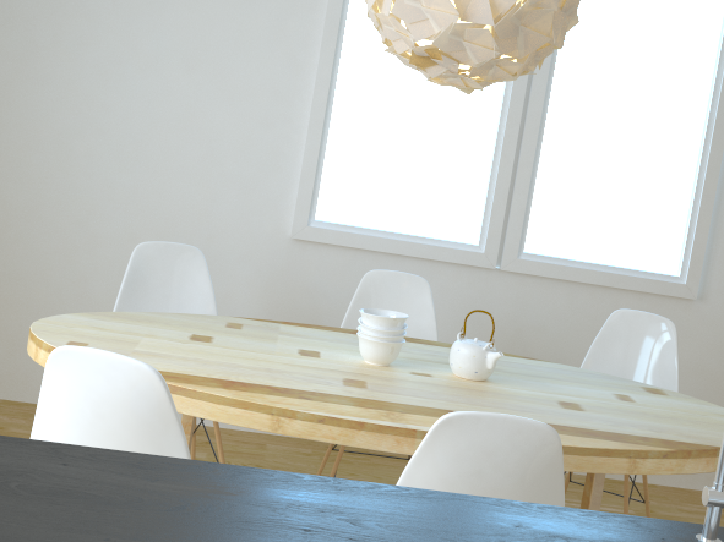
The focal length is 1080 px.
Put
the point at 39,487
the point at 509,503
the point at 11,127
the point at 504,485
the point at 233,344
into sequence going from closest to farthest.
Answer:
the point at 39,487 → the point at 509,503 → the point at 504,485 → the point at 233,344 → the point at 11,127

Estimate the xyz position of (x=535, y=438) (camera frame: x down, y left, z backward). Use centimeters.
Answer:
(34, -36, -222)

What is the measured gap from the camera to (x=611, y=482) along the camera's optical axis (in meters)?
5.02

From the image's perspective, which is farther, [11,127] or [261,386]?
[11,127]

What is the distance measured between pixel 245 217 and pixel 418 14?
2143 mm

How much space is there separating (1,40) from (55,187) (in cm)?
66

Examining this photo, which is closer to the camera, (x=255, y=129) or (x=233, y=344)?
(x=233, y=344)

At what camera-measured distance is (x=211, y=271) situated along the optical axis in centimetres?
487

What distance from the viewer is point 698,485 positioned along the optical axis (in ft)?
16.7

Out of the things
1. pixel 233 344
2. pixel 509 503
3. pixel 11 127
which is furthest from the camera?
pixel 11 127

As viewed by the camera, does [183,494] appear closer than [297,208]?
Yes

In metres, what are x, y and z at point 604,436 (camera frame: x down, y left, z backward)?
(0.44, -0.65, -2.87)

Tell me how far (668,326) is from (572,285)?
2.75 feet

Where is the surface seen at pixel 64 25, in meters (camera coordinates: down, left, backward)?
(-1.06, 1.28, -4.70)

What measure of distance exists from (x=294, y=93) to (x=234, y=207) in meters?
0.57

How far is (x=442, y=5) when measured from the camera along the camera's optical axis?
110 inches

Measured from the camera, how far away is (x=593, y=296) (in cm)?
495

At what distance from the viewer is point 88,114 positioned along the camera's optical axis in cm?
475

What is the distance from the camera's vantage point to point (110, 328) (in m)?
3.26

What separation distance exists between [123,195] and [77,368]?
2.64m

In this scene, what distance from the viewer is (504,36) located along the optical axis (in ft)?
9.30

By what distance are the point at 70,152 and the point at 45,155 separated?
10 cm

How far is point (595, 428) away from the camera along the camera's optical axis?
9.64 ft
